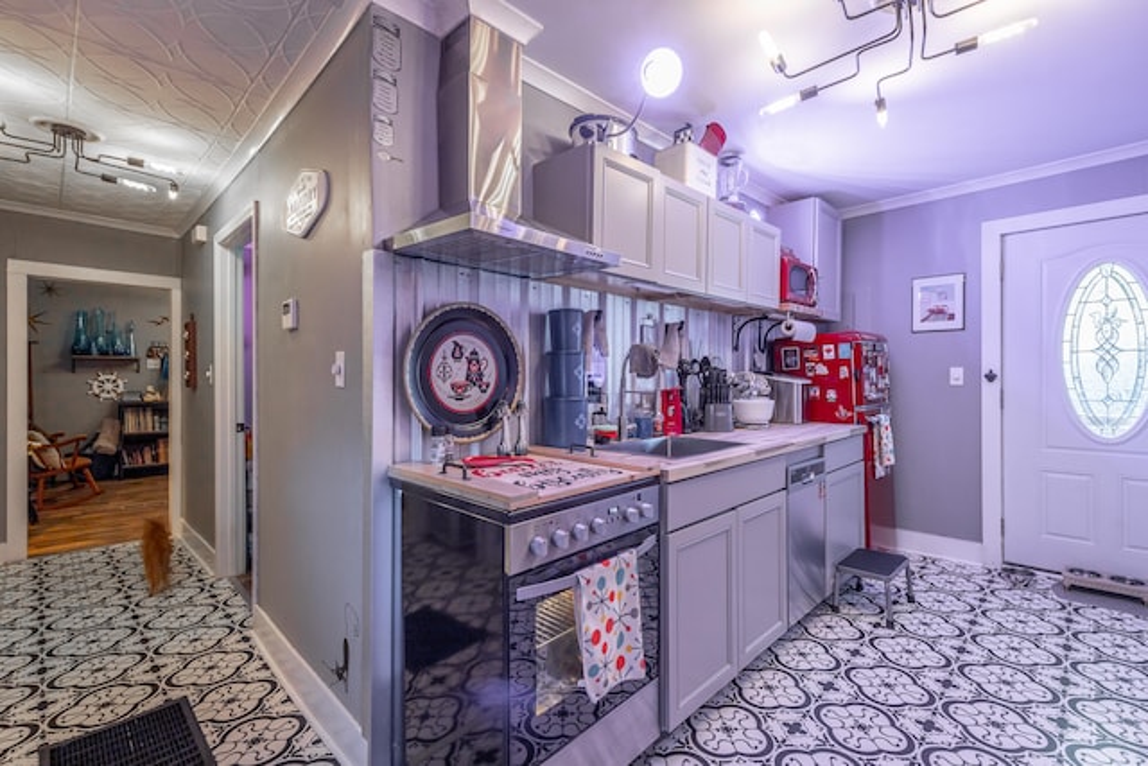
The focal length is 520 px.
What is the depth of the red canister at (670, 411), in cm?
268.0
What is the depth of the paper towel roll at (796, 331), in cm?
348.4
